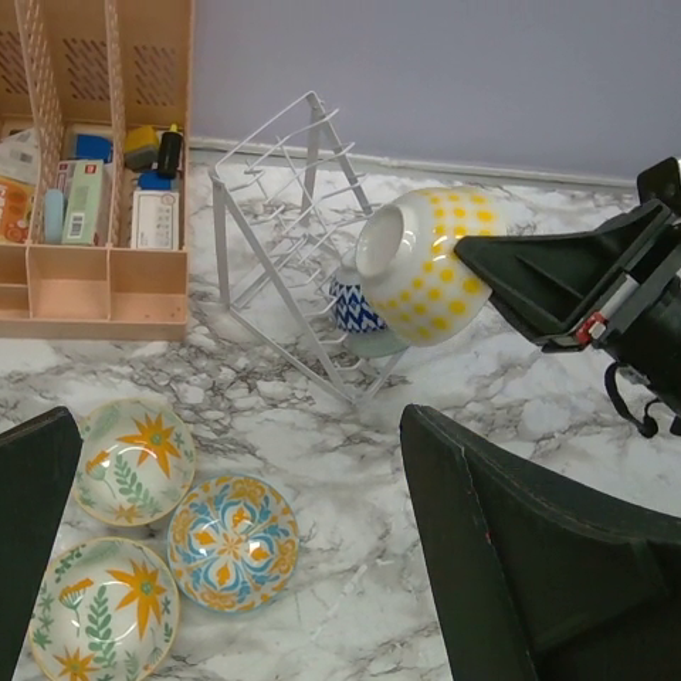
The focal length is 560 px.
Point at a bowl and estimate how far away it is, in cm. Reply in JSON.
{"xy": [234, 531], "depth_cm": 55.0}
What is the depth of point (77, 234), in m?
0.597
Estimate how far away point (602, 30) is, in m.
0.658
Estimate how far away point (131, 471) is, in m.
0.559
